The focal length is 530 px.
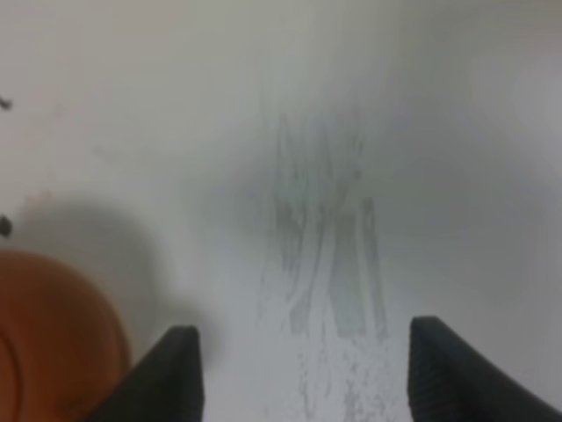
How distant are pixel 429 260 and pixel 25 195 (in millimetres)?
183

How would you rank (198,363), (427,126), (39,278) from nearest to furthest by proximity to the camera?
(198,363) → (39,278) → (427,126)

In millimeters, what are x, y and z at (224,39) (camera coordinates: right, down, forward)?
(-26, -84, 257)

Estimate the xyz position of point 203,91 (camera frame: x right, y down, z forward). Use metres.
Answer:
(-0.036, -0.058, 0.251)

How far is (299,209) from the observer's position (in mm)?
240

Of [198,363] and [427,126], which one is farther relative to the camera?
[427,126]

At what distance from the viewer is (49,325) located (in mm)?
188

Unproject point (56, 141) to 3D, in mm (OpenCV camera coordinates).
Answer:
(-102, -33, 245)

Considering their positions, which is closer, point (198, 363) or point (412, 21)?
point (198, 363)

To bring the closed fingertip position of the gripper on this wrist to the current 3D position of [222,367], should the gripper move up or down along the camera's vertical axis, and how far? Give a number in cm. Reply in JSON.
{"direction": "down", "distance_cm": 3.4}

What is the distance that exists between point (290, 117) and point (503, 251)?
0.114 metres

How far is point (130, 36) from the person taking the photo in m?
0.256

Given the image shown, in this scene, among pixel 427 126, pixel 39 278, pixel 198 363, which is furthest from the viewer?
pixel 427 126

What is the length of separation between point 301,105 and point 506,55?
0.102m

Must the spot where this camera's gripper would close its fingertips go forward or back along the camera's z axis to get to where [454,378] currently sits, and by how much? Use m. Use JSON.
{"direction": "back", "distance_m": 0.029}

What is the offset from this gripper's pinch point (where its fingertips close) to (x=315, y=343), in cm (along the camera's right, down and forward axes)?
(1.1, 2.5, 10.9)

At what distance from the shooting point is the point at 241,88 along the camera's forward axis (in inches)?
9.91

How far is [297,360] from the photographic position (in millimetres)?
227

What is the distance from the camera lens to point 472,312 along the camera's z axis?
0.232 meters

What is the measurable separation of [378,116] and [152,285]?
5.08 inches

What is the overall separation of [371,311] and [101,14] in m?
0.190

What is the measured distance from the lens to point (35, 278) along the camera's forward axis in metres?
0.209

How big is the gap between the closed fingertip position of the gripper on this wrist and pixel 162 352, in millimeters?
33

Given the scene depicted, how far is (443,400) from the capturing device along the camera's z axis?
0.097 m

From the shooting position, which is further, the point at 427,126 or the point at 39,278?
the point at 427,126

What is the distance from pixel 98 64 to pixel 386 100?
13.7 centimetres

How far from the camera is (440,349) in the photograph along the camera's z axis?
0.099m
